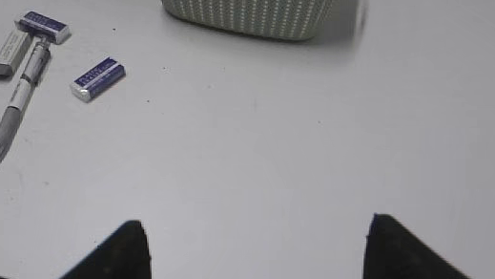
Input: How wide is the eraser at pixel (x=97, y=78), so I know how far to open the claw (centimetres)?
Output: 2.2 cm
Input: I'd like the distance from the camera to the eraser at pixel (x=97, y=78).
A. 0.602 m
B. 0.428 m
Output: B
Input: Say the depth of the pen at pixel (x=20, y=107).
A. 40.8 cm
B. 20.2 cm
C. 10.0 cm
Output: A
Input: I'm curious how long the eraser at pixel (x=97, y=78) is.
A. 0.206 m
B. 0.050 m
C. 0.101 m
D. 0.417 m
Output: B
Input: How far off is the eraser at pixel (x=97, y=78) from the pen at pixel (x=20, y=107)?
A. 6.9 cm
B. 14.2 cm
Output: A
